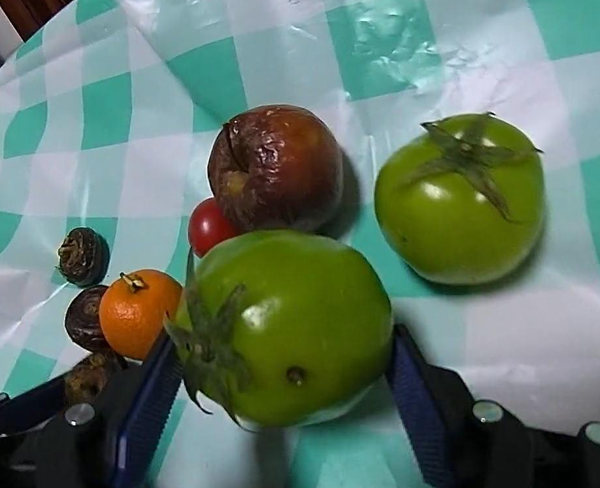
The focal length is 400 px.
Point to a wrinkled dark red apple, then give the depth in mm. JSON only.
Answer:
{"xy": [277, 175], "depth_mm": 163}

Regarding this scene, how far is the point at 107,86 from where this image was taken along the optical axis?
258mm

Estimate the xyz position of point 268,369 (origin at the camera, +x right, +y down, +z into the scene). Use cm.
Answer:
(-0.7, 3.1, 9.6)

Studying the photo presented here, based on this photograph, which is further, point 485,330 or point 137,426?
point 485,330

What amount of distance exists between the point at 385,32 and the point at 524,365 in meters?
0.162

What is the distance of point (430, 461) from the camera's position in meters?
0.075

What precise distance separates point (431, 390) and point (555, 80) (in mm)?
146

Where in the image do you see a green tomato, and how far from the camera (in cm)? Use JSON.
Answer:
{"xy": [293, 326], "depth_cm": 9.7}

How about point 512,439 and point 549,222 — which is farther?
point 549,222

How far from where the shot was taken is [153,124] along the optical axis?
247 mm

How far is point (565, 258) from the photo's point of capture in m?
0.124

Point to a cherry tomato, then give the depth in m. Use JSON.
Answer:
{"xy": [212, 226], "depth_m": 0.195}

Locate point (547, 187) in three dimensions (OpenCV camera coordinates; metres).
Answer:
(0.097, -0.021, 0.135)

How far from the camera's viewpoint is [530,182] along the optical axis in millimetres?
115

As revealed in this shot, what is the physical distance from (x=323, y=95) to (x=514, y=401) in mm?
165

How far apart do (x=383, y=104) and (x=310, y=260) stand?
0.375 ft

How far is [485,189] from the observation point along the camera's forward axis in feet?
0.375

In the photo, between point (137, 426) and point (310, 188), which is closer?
point (137, 426)

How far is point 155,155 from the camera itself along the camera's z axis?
246 millimetres

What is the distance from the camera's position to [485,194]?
11.4 centimetres
